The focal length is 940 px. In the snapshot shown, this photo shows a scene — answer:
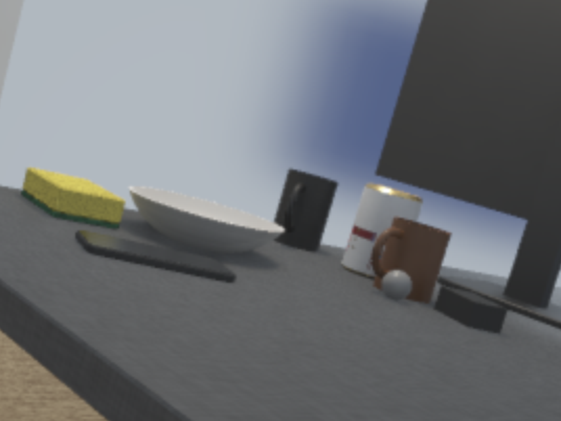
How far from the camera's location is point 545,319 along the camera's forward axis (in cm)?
119.3

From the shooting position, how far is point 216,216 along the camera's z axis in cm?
110.8

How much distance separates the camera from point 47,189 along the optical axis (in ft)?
3.103

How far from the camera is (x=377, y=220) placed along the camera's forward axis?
1135mm

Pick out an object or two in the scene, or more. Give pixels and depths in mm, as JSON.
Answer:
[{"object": "phone", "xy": [153, 256], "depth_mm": 814}, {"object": "mug", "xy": [411, 256], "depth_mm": 1055}, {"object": "box", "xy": [469, 308], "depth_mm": 984}, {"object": "sponge", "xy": [72, 197], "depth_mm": 925}]

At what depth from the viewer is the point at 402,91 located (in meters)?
1.470

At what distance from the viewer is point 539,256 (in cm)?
126.7

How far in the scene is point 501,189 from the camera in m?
1.343

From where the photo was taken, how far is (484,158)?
53.78 inches
